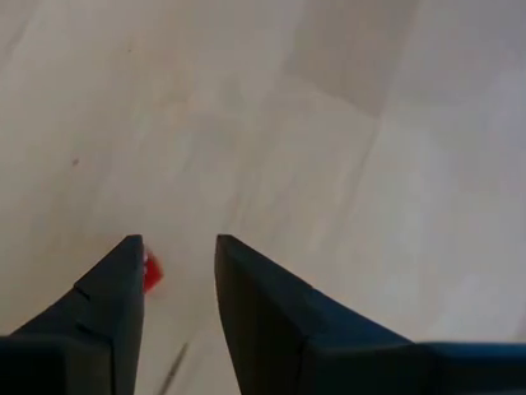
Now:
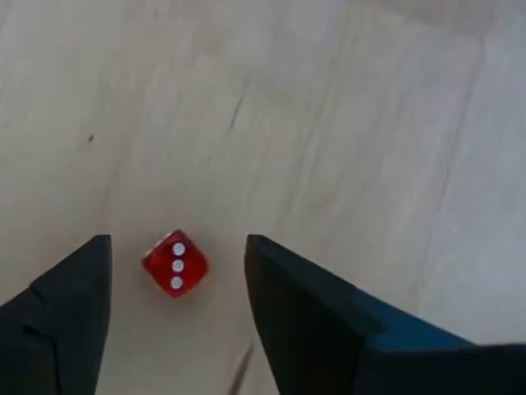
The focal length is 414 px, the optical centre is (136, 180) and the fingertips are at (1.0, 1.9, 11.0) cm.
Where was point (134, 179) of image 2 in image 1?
[108, 196]
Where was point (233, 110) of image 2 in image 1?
[190, 147]
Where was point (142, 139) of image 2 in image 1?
[116, 164]
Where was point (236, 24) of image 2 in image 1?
[199, 81]
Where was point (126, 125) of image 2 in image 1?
[105, 152]
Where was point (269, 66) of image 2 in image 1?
[220, 117]
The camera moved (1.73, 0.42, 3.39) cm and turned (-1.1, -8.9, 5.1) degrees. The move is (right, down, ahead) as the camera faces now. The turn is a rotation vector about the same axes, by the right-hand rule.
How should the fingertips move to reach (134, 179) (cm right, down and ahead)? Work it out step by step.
In image 1: (108, 196)
Lens distortion: small
Without the rotation = (108, 196) rotated by (1.1, 8.9, -5.1) degrees = (174, 188)
Shift in x = 174 − 134 = 40 px
Pixels from centre = 174 − 136 = 38 px
Depth = (focal length × move right − pixels from centre × move ahead) ÷ shift = (414 × 1.73 − 38 × 3.39) ÷ 40 = (716.22 − 128.82) ÷ 40 = 587.4 ÷ 40 = 14.7 cm
Right of the camera = (x − centre x) × depth ÷ focal length = (134 − 136) × 14.7 ÷ 414 = -0.1 cm
Down from the camera = (y − centre y) × depth ÷ focal length = (179 − 180) × 14.7 ÷ 414 = 0.0 cm
From the fingertips = (right, down, depth) − fingertips = (-0.1, 0.0, 14.7) − (1.0, 1.9, 11.0) = (-1.1, -1.9, 3.7) cm
Between the fingers? no
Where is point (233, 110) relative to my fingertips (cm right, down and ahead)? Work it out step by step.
In image 1: (190, 147)
Lens distortion: small
Without the rotation = (190, 147) rotated by (1.1, 8.9, -5.1) degrees = (254, 130)
Shift in x = 254 − 233 = 21 px
Pixels from centre = 254 − 136 = 118 px
Depth = (focal length × move right − pixels from centre × move ahead) ÷ shift = (414 × 1.73 − 118 × 3.39) ÷ 21 = (716.22 − 400.02) ÷ 21 = 316.2 ÷ 21 = 15.1 cm
Right of the camera = (x − centre x) × depth ÷ focal length = (233 − 136) × 15.1 ÷ 414 = 3.5 cm
Down from the camera = (y − centre y) × depth ÷ focal length = (110 − 180) × 15.1 ÷ 414 = -2.6 cm
From the fingertips = (right, down, depth) − fingertips = (3.5, -2.6, 15.1) − (1.0, 1.9, 11.0) = (2.5, -4.5, 4.1) cm
Between the fingers? no
